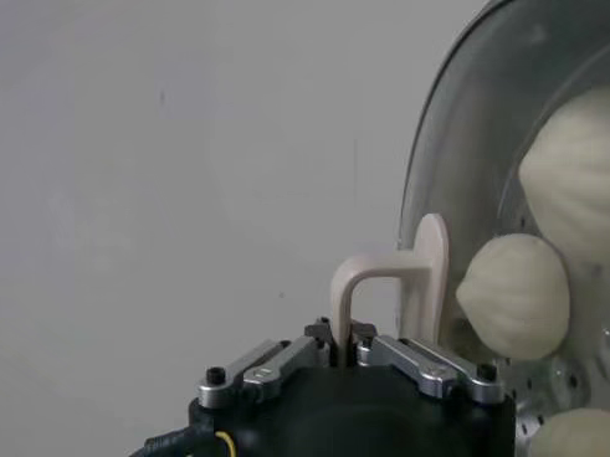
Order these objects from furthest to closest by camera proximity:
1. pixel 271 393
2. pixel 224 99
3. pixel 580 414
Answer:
pixel 224 99
pixel 580 414
pixel 271 393

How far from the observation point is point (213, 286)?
1.607ft

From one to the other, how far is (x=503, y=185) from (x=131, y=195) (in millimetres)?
391

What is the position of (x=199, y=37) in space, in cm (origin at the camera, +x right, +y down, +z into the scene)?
(-11.7, -21.1, 45.5)

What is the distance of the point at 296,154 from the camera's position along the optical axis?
0.47 m

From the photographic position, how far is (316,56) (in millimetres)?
460

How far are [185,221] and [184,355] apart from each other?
165 mm

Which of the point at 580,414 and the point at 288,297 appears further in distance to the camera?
the point at 288,297

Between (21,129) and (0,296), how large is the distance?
195mm

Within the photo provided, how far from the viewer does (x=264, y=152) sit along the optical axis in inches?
18.55

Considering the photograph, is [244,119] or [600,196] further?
[244,119]

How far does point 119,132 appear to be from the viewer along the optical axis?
0.47 m

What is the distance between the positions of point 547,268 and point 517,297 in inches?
0.91

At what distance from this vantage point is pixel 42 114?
0.46 meters

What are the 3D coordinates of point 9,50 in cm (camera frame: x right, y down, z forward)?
(-32.2, -19.4, 45.2)

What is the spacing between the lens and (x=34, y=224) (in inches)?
18.72

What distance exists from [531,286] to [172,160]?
388mm

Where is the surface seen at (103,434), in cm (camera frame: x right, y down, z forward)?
(-25.1, 25.7, 51.0)

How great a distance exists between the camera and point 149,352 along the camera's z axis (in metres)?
0.50

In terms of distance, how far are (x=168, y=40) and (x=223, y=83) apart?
75 millimetres

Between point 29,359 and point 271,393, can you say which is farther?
point 29,359

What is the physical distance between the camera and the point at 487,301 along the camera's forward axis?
0.782ft

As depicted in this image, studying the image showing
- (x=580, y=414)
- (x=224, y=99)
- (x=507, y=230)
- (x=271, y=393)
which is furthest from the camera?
(x=224, y=99)
